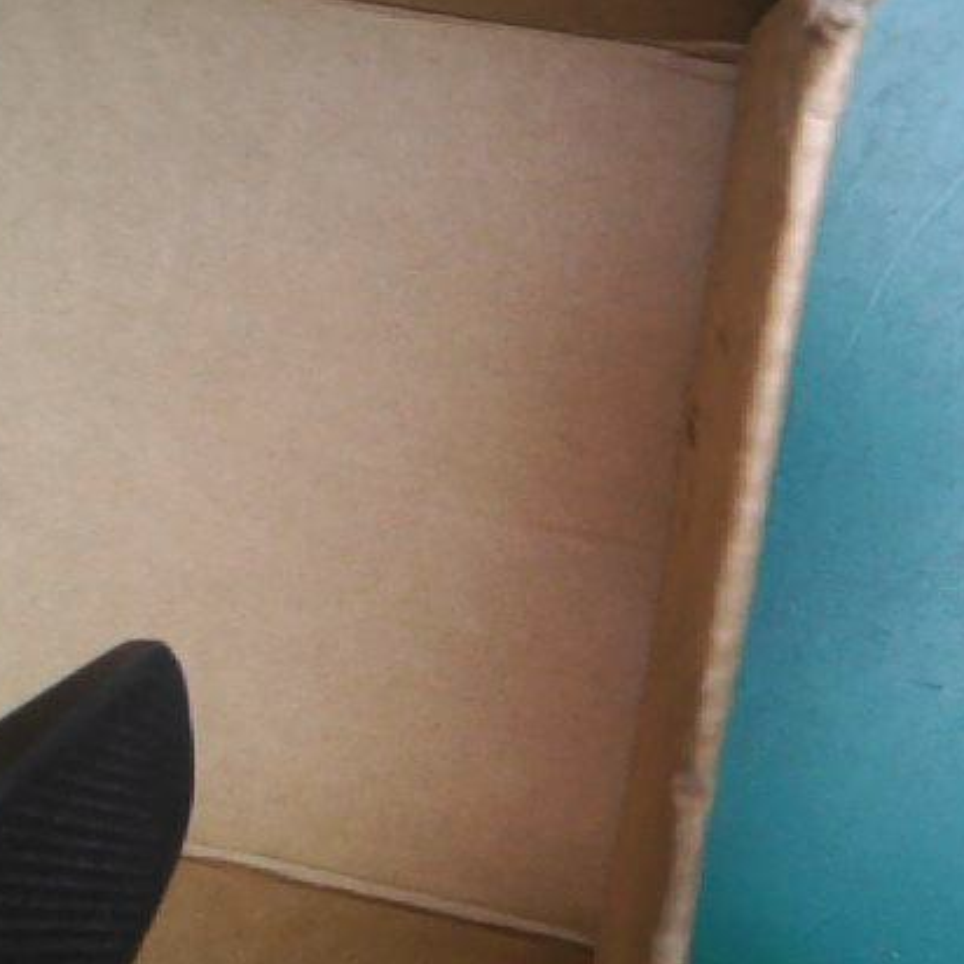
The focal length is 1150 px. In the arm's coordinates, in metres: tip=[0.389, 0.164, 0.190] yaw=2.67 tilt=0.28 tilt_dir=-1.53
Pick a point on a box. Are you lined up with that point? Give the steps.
Box: at (328, 274)
Spot straight below the gripper: (679, 531)
Error right in the picture ≈ -0.070 m
Error up in the picture ≈ 0.049 m
Picture right, in the arm's axes = (cos(yaw), sin(yaw)) = (cos(2.67), sin(2.67)) = (-0.891, 0.454)
Picture up, in the arm's axes = (-sin(yaw), cos(yaw)) = (-0.454, -0.891)
Move = error right * picture right + error up * picture up = -0.070 * (-0.891, 0.454) + 0.049 * (-0.454, -0.891) = (0.040, -0.075) m
New position = tip + move = (0.389, 0.164) + (0.040, -0.075) = (0.429, 0.089) m
Length of the move = sqrt(0.040^2 + (-0.075)^2) = 0.085 m
Lined up (within 0.02 m)? 0.085 >= 0.02, so no
